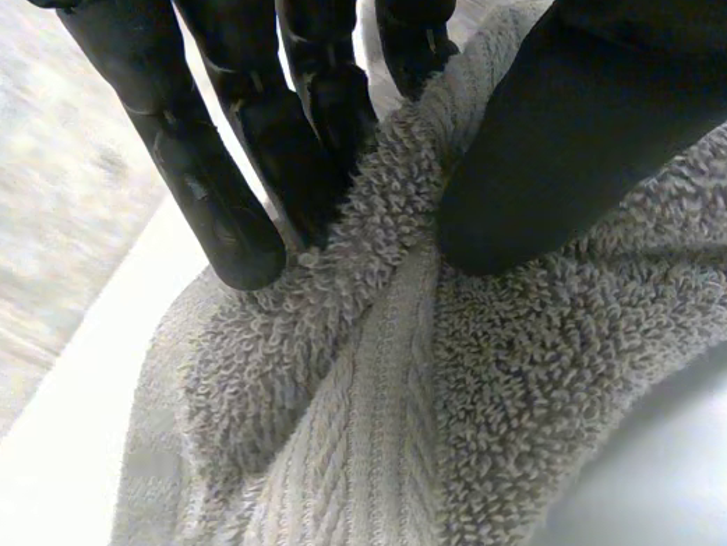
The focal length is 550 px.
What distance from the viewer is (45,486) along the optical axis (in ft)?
1.335

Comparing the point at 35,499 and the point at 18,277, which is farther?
the point at 18,277

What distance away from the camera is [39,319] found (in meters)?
0.554

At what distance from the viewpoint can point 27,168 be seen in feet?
1.873

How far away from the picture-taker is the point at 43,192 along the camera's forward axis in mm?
577

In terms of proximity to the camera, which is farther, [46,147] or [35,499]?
[46,147]

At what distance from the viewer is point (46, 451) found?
0.444 metres

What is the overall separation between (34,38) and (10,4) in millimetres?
36

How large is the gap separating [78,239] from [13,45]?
0.679 ft

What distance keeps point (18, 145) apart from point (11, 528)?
364 millimetres

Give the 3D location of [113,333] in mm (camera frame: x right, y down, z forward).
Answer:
(-227, 55, 512)

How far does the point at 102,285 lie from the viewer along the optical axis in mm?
601

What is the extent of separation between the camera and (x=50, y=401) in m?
0.507

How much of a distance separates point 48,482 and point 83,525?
8.7 centimetres

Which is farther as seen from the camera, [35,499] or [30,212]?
[30,212]

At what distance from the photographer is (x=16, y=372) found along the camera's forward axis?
533 mm

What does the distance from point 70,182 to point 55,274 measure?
0.101 metres

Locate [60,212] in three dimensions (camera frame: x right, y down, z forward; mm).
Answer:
(-313, -62, 585)

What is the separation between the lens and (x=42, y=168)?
0.580m

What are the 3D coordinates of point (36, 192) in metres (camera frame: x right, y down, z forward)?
(-0.330, -0.082, 0.573)

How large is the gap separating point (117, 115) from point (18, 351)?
0.283 meters
